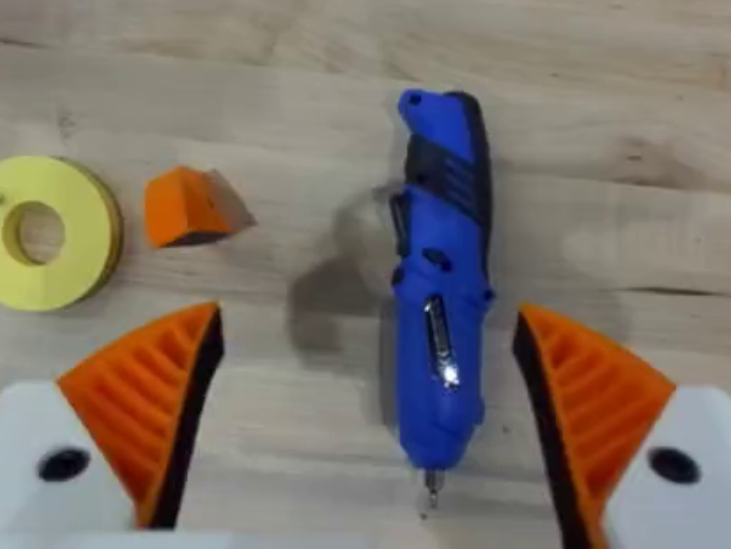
Give me the depth of the point at <330, 484>. (in inches) Roughly is fine. -> The camera is 15 inches from the point at <330, 484>.
camera to the point at <307, 117> distance pls
(in inches) Roughly is fine. -> 15 inches, roughly.
How far is the point at <661, 177> located from the point at <413, 316>? (in inches) Roughly is fine. -> Around 7 inches.
depth of the point at <269, 188>
(in inches) Roughly is fine. -> The depth is 15 inches.
Say the depth of the point at <661, 177>. (in inches) Roughly is fine. -> I'd say 15 inches.
The point at <604, 193> — depth? (in inches) Roughly is fine. -> Close to 15 inches.
What is the direct line distance between the point at <574, 282> and the point at <269, 188>? (in inches) Roughly is fine. -> ~7 inches
Estimate the distance between the camera and the point at <574, 282>. (in inches) Roughly is fine. -> Around 15 inches.
